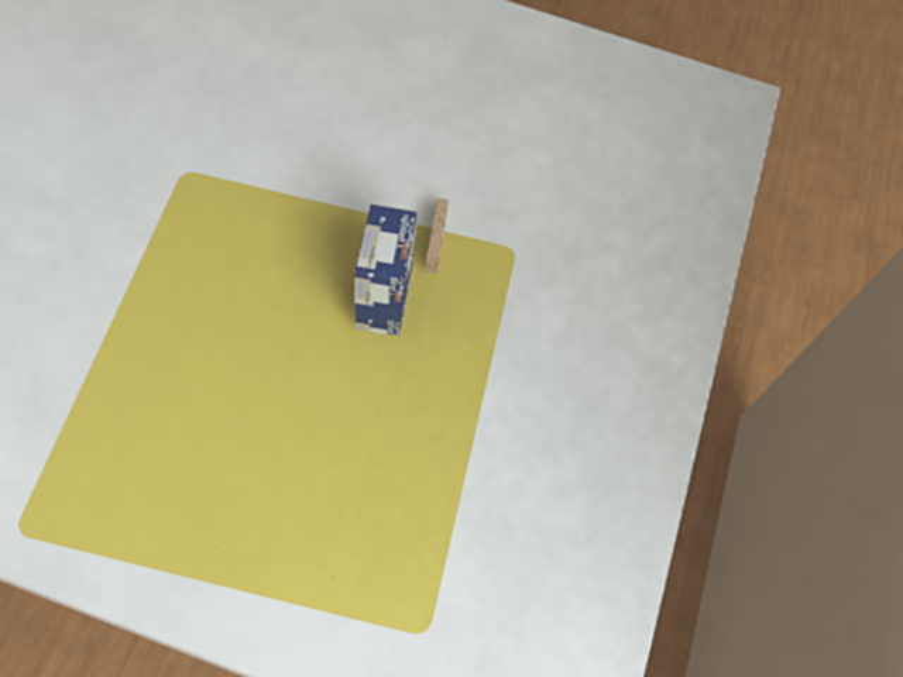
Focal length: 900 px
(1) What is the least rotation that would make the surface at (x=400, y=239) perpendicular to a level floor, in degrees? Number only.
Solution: 90
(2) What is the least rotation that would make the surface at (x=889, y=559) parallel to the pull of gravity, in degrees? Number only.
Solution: 0
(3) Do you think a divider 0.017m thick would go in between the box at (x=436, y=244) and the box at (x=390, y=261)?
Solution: no
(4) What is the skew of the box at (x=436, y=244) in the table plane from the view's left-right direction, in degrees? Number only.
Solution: 82
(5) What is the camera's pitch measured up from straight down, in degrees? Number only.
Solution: 28
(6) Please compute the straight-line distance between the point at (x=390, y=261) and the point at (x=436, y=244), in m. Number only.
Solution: 0.096
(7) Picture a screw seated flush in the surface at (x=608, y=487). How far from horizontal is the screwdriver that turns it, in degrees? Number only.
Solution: 90
